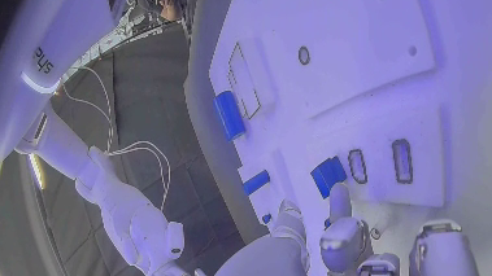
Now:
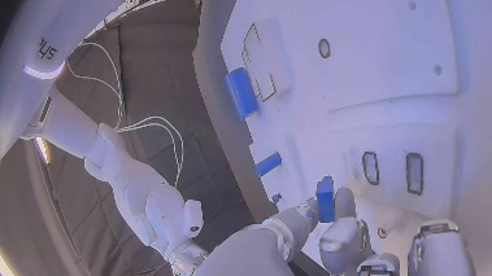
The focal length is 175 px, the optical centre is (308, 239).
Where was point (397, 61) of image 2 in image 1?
[373, 52]
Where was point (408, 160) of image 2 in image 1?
[394, 148]
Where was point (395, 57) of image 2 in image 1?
[371, 48]
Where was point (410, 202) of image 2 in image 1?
[401, 194]
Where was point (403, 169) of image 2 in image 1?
[390, 159]
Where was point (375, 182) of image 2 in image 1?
[363, 180]
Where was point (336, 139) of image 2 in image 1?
[321, 144]
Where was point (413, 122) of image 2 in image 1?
[395, 110]
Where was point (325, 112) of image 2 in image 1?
[308, 119]
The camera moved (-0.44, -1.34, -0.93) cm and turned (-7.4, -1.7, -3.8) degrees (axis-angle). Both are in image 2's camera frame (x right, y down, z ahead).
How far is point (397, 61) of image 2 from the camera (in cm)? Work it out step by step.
Same point in image 1: (373, 52)
Lens distortion: too large to triangulate
Depth by eye ≈ 7.3 cm
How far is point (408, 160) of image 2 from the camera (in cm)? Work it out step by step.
Same point in image 1: (394, 148)
Lens distortion: too large to triangulate
Depth by eye ≈ 10.1 cm
